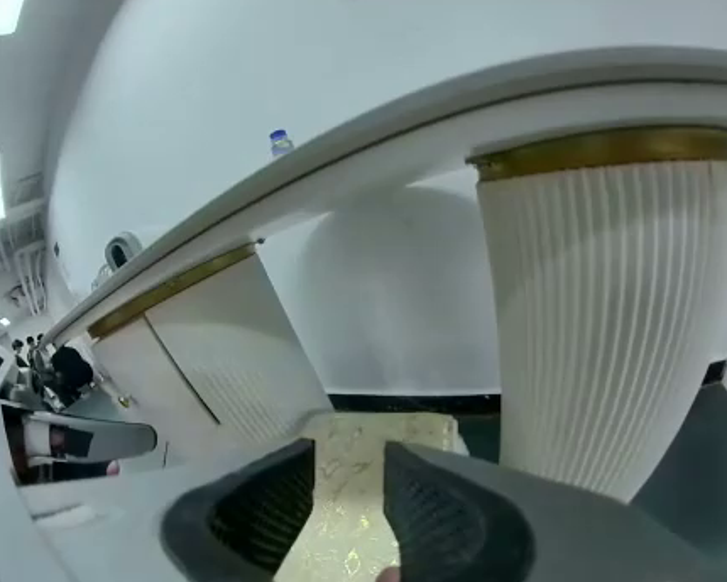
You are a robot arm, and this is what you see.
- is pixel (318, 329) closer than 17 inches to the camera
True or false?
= False
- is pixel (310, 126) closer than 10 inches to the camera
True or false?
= False
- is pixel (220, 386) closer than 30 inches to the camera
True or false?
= True
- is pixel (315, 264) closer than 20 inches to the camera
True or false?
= False
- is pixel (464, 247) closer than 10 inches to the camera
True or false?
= False
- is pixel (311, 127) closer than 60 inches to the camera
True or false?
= True
